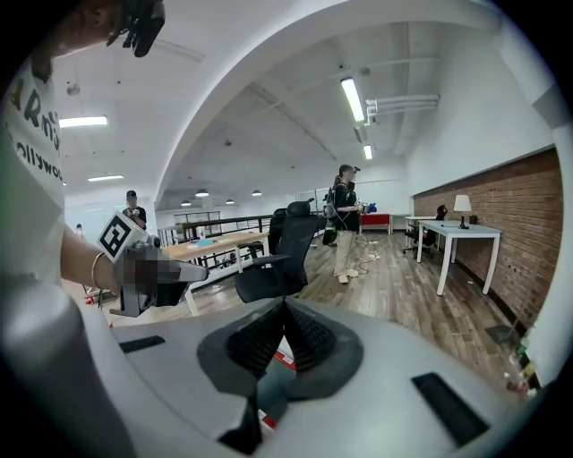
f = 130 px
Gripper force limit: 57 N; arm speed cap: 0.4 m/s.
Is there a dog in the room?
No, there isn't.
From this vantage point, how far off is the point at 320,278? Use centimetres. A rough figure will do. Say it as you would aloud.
one hundred ninety-six centimetres
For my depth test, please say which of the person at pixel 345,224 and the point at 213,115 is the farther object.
the person at pixel 345,224
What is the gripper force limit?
The gripper force limit is 57 N.
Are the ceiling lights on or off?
The ceiling lights are on.
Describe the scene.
A fisheye view shows a large, bright room with white walls, a wood-look floor and a brick section on the right wall. Several people are around the room, along with desks and black office chairs. Dark gripper jaws are in the foreground, and someone close by on the left holds a device with a black-and-white square marker.
